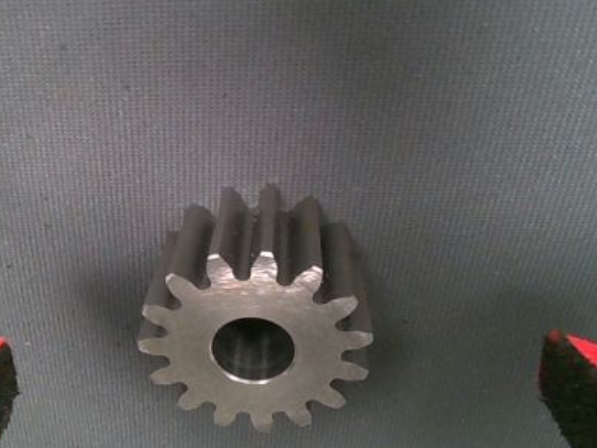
Which is nearer to the camera, would you say: the point at <50, 257> or the dark mat at <421, 43>? Answer in a sentence.
=> Between the dark mat at <421, 43> and the point at <50, 257>, the nearer to the camera turns out to be the dark mat at <421, 43>.
Which is nearer to the camera, would you say: the flat-lying gear at <254, 307> or the point at <433, 433>? Answer in a sentence.
=> Between the point at <433, 433> and the flat-lying gear at <254, 307>, the nearer to the camera turns out to be the flat-lying gear at <254, 307>.
Which is nearer to the camera, would you say: the point at <523, 380> or the point at <495, 84>? Answer in a sentence.
=> Between the point at <495, 84> and the point at <523, 380>, the nearer to the camera turns out to be the point at <495, 84>.
Work out how far the point at <432, 102> is from the camera's viewpoint. (in millimeters) Answer in a sentence.
=> The estimated depth of the point at <432, 102> from the camera is 106 mm.
So how far away from us is the point at <351, 129> in this picture (millimeters)? Answer in a sentence.
=> The point at <351, 129> lies at roughly 108 mm from the camera.
Say the depth of the point at <28, 231>. (in millimeters) Answer in a sentence.
=> The photo places the point at <28, 231> at a depth of 118 mm.
